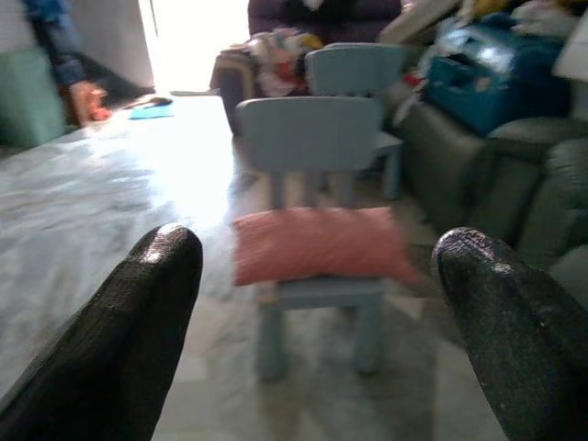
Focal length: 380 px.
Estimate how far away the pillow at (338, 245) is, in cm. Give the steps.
True span ≈ 41.6 cm
Edge pixels: (236, 247), (404, 245)
Apparent span = √((404 - 236)² + (247 - 245)²) = 168 px
Distance = focal length × true span / apparent span = 380 × 41.6 / 168 = 94.1 cm
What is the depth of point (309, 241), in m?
0.909
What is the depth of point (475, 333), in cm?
8.3
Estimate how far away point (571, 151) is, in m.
0.854
